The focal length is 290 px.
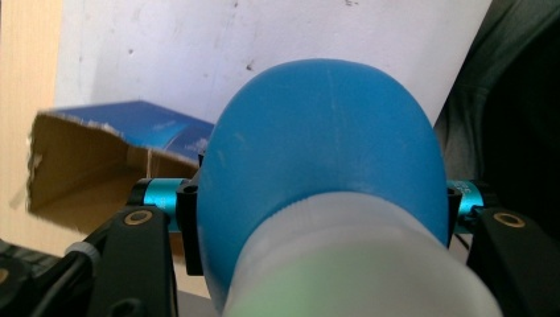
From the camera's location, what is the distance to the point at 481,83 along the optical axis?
475 millimetres

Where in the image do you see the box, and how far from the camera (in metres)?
[86,172], 0.326 metres

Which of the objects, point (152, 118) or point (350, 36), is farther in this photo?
point (350, 36)

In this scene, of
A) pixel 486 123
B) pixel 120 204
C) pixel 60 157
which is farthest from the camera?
pixel 486 123

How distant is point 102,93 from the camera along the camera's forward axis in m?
0.39

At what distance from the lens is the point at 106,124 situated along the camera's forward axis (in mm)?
250

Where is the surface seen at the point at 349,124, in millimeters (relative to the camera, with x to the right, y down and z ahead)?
(21, -10, 86)

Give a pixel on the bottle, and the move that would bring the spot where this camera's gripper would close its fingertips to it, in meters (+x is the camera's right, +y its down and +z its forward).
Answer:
(322,145), offset (0.003, -0.011, -0.030)

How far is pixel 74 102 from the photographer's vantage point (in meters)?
0.39

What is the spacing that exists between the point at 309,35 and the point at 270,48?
52mm

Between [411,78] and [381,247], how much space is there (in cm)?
36.4

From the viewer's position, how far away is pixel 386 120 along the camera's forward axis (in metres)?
0.09

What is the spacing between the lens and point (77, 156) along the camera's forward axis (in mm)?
305

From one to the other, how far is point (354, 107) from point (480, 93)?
49.9cm

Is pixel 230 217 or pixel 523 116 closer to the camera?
pixel 230 217

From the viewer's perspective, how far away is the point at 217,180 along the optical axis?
0.286ft

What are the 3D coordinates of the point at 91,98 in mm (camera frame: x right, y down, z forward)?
(-256, -82, 387)

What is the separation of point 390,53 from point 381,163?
12.85 inches

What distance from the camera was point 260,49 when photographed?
0.36 metres
